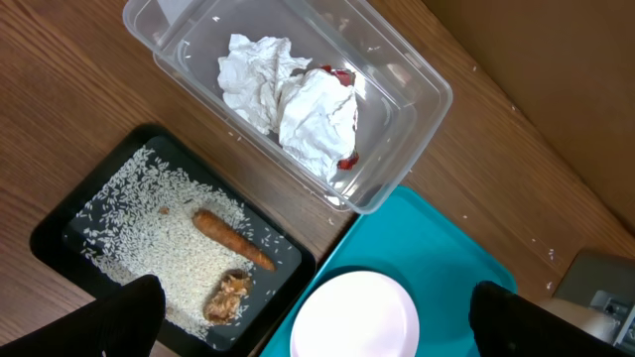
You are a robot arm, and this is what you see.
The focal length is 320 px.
The distance between the camera and the surface at (545, 81) comes out to 0.45 m.
The estimated depth of the surface at (452, 261) from the camera is 0.50 m.
The camera sees the surface at (131, 261) at a depth of 0.38 m.
Relative to the camera, the surface at (616, 81) sits at a depth of 0.38 m.
In this image, the depth of the surface at (396, 150) is roughly 0.44 m.
